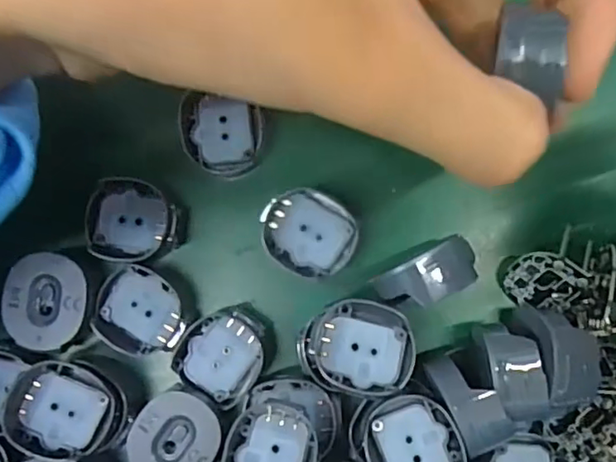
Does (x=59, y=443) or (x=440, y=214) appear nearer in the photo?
(x=59, y=443)

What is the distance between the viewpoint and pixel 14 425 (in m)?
0.154

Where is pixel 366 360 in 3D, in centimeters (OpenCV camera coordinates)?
(1.6, 3.6, 15.6)

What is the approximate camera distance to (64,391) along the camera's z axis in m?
0.162

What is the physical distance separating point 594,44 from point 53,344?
156 mm

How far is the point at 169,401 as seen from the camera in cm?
16.3

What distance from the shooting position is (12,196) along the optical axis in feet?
0.354

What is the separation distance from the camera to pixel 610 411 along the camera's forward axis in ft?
0.498

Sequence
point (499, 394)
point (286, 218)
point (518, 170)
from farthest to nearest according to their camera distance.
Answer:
1. point (286, 218)
2. point (499, 394)
3. point (518, 170)

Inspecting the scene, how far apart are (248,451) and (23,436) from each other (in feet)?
0.204

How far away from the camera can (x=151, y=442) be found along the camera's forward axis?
162 mm

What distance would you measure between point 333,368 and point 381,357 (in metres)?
0.014

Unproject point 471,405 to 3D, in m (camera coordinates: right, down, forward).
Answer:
(0.042, 0.045, 0.147)

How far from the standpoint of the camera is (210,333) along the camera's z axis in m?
0.170

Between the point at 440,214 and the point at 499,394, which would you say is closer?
the point at 499,394

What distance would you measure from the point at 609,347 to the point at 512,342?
0.128ft

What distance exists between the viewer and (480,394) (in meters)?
0.147

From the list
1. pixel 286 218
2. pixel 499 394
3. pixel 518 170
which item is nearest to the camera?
pixel 518 170

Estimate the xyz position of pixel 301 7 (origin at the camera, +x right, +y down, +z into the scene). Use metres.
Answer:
(-0.001, -0.031, 0.078)

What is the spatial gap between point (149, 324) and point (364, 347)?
0.065 meters

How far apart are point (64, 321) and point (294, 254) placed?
7.0cm

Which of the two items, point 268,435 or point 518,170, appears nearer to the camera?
point 518,170

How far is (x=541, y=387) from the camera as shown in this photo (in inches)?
5.81
